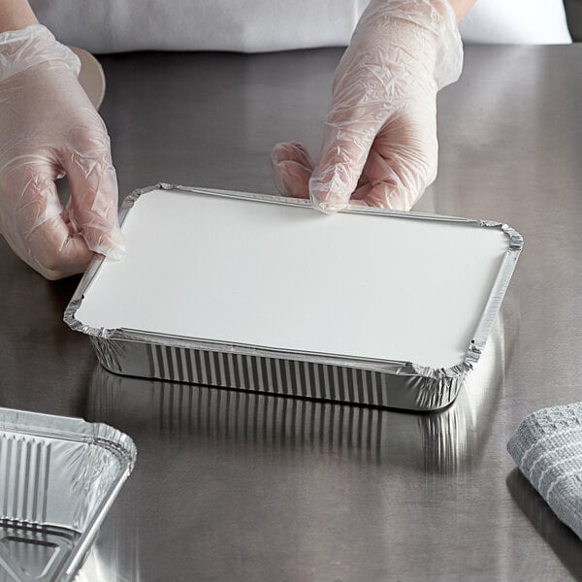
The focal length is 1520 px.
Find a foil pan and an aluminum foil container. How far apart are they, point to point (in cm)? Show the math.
Foil pan: pixel (297, 358), depth ≈ 69.0 cm
Aluminum foil container: pixel (297, 297), depth ≈ 72.8 cm
Offset across the image ≈ 2.8 cm
Depth offset = 72.8 - 69.0 = 3.8 cm
Straight-line distance = sqrt(offset across the image^2 + depth offset^2) = sqrt(2.8^2 + 3.8^2) = 4.7 cm
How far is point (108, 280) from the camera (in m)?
0.74
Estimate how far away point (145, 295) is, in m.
0.73
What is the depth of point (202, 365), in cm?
71.1
